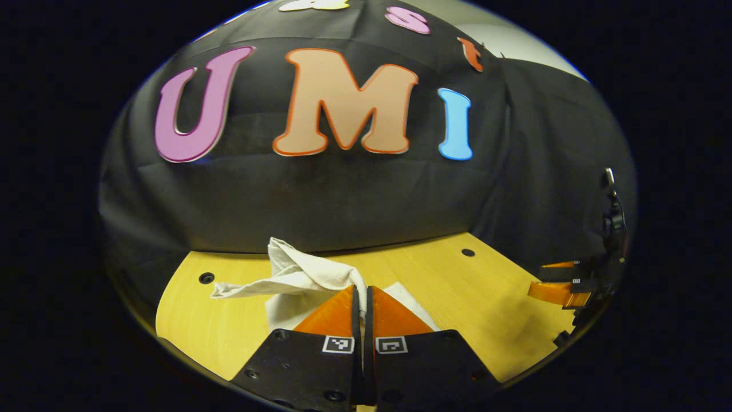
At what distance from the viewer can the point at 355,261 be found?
0.490 meters

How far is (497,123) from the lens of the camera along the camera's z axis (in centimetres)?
47.9

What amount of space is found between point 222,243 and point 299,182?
0.986 ft

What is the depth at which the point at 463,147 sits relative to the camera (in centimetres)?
45.8

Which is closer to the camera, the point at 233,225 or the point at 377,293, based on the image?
the point at 377,293

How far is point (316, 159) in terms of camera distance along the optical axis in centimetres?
35.7

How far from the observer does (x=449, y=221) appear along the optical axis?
23.24 inches

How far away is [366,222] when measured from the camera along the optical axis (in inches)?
18.88

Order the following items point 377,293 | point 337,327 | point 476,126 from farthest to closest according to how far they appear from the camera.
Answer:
point 476,126
point 377,293
point 337,327

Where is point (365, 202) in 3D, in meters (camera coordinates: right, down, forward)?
(-0.003, -0.021, 0.448)

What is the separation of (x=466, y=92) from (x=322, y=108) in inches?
17.11

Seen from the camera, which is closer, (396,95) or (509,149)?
(396,95)

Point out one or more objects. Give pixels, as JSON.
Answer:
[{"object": "trousers", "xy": [297, 277]}]

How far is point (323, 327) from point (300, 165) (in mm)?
345

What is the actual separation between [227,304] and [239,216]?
0.243m

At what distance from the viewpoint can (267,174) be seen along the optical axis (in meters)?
0.338

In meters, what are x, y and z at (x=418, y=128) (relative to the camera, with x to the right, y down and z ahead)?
(0.127, -0.227, 0.392)

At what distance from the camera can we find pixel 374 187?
0.434 m
